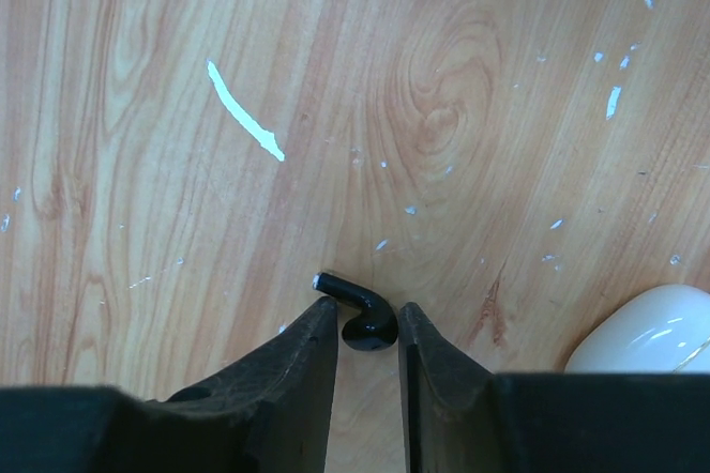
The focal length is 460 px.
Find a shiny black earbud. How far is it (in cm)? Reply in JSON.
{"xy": [372, 329], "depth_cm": 14.8}
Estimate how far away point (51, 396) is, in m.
0.03
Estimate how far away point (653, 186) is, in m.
0.14
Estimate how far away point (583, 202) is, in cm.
13.9
